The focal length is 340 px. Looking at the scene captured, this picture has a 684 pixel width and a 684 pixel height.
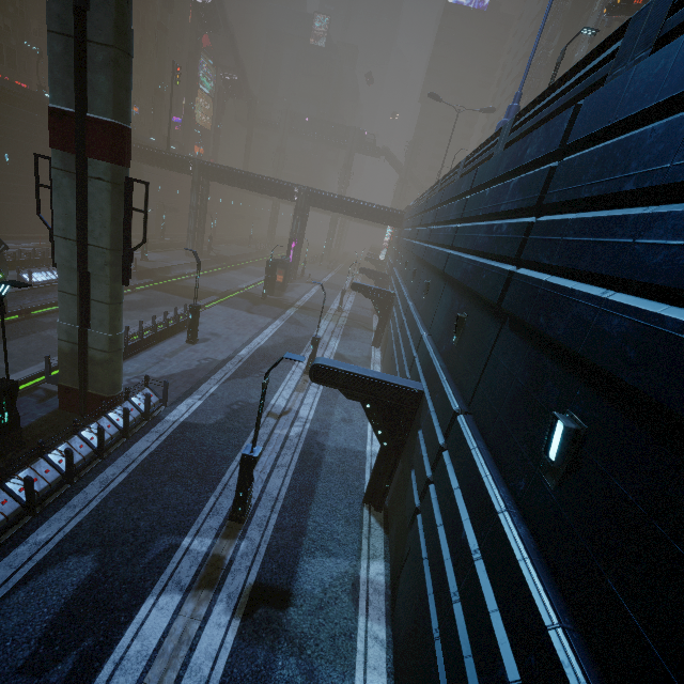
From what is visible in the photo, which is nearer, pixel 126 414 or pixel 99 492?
pixel 99 492

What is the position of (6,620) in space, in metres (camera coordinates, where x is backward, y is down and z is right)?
(-7.03, 5.72, -6.89)

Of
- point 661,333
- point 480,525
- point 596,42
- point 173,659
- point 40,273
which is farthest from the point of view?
point 596,42

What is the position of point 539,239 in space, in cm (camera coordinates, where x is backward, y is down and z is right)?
(-575, -172, 332)

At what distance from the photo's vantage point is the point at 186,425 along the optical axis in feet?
45.9

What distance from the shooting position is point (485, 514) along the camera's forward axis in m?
5.17

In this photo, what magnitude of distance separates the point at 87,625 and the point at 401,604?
6970mm

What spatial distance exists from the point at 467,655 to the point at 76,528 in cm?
984

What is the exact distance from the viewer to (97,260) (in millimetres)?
11039

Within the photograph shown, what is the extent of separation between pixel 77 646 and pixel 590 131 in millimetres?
13055

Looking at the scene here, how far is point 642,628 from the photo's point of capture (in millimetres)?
2754

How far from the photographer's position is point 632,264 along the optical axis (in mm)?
3578

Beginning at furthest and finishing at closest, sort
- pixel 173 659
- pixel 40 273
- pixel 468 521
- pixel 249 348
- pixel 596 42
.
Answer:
1. pixel 596 42
2. pixel 40 273
3. pixel 249 348
4. pixel 173 659
5. pixel 468 521

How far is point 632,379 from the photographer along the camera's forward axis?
3.21 m

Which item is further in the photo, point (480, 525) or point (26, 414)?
point (26, 414)

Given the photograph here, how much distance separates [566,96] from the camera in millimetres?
7137

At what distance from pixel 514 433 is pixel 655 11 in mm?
6519

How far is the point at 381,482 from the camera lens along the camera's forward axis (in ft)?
39.3

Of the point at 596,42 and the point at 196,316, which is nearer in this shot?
the point at 196,316

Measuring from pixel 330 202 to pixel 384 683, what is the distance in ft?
139

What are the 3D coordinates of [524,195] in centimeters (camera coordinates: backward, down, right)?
(-688, -295, 366)

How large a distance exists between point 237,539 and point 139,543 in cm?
253

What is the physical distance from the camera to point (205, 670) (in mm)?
7039
